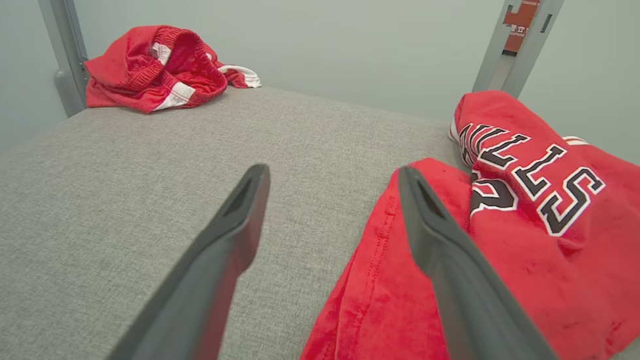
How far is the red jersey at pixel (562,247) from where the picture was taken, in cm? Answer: I'd estimate 20.8 cm.
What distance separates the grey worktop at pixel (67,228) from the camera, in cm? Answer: The camera is 23.0 cm from the grey worktop at pixel (67,228).
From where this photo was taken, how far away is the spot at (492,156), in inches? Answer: It's about 10.3 in away.
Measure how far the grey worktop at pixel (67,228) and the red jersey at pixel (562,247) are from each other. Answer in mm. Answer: The distance is about 343 mm.
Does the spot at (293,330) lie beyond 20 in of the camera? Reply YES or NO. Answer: NO
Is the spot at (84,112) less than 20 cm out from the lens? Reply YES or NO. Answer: NO
